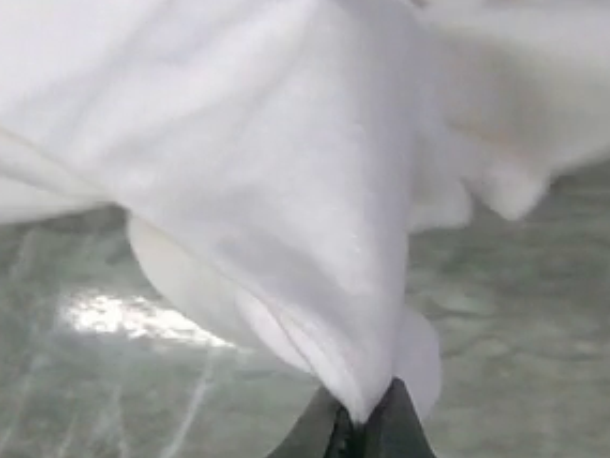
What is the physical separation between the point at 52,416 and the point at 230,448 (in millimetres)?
94

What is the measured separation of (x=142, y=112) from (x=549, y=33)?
6.31 inches

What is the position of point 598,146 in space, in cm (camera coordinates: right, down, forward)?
(11.2, -3.2, 31.5)

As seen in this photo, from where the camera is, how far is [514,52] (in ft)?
1.012

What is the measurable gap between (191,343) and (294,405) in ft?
0.185

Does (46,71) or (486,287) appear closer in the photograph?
(46,71)

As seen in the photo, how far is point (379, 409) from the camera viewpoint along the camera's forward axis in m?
0.124

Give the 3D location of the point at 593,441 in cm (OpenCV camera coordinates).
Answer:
(12.8, 9.4, 35.6)

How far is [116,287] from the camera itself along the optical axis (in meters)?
0.409

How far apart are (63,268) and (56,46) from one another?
18.5 centimetres

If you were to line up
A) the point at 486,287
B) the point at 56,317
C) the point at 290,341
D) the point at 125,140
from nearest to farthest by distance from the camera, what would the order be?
the point at 290,341 < the point at 125,140 < the point at 486,287 < the point at 56,317

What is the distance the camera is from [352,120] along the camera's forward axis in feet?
0.578

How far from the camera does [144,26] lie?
22.9cm

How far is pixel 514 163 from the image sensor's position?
1.058ft

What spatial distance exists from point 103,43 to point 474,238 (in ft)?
0.603

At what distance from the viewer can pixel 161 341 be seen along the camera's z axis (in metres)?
0.406

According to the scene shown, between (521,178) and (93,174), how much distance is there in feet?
0.562

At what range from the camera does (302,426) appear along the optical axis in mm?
116

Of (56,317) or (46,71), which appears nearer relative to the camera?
(46,71)

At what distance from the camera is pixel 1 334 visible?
430mm

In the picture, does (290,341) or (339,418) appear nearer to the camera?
(339,418)

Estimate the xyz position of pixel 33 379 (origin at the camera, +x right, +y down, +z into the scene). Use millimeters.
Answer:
(-134, 76, 429)

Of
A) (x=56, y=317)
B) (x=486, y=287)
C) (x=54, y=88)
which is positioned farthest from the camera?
(x=56, y=317)
